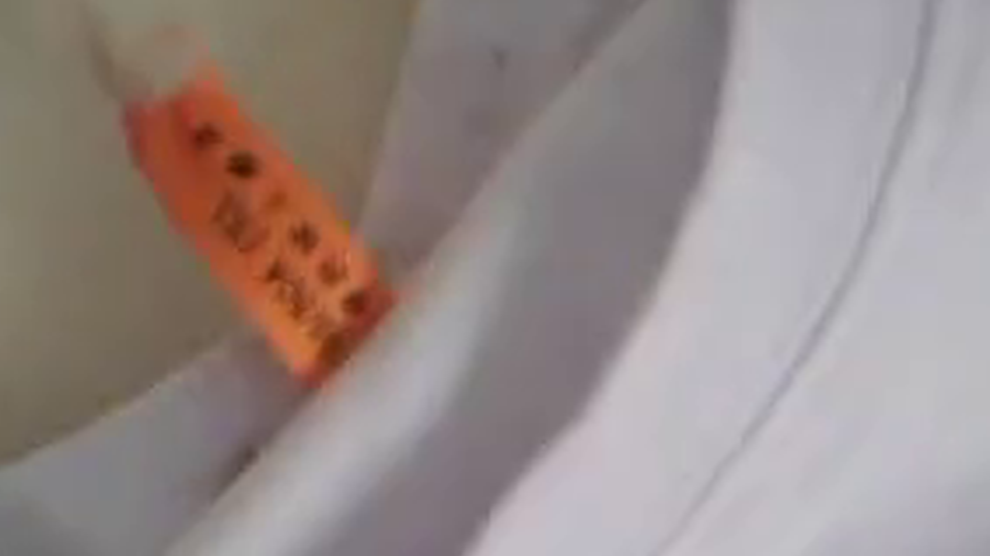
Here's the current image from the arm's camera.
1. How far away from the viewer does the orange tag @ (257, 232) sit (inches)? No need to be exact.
Close to 7 in.
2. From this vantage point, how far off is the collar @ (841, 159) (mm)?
Maybe 187 mm.
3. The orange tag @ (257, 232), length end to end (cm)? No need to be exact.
Approximately 3 cm.
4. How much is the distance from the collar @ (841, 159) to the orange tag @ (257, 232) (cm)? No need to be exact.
6 cm
